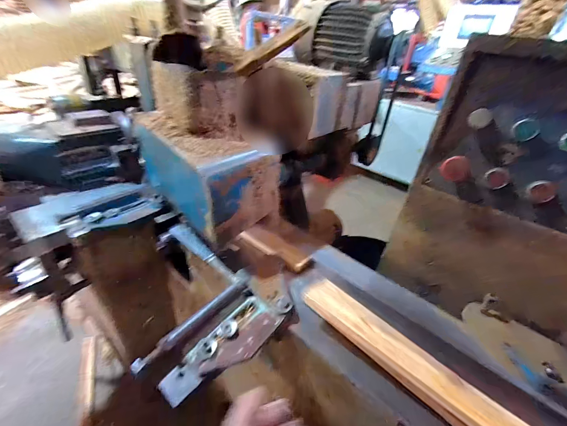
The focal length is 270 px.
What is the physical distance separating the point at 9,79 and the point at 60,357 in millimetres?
1515

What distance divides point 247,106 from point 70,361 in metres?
1.400

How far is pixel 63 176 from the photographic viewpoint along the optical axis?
0.719 meters

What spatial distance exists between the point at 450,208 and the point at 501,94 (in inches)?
7.19

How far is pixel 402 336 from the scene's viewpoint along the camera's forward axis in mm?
393

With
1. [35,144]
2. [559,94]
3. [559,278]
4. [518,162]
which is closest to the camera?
[559,94]

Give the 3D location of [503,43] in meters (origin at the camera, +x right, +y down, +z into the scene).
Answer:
(0.278, -0.214, 0.338)

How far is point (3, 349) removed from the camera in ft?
3.704

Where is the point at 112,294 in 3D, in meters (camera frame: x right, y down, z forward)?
(-0.456, 0.217, 0.712)

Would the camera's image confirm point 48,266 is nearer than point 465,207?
No

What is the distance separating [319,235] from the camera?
1.093 meters

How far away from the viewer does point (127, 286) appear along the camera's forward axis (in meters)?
0.739

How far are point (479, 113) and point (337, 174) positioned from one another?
526mm

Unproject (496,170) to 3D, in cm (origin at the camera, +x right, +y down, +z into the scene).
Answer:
(32.3, -6.3, 40.5)

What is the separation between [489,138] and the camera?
0.392 m

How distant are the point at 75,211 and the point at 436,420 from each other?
767 millimetres

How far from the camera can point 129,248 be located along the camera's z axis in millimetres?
714

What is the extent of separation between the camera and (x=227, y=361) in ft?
1.232

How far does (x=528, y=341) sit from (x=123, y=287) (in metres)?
0.869

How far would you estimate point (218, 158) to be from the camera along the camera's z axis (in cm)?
45.4

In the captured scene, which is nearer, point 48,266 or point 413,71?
point 48,266

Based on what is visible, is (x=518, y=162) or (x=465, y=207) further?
(x=465, y=207)

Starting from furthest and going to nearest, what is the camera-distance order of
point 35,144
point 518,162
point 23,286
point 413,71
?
point 413,71 > point 35,144 > point 23,286 > point 518,162
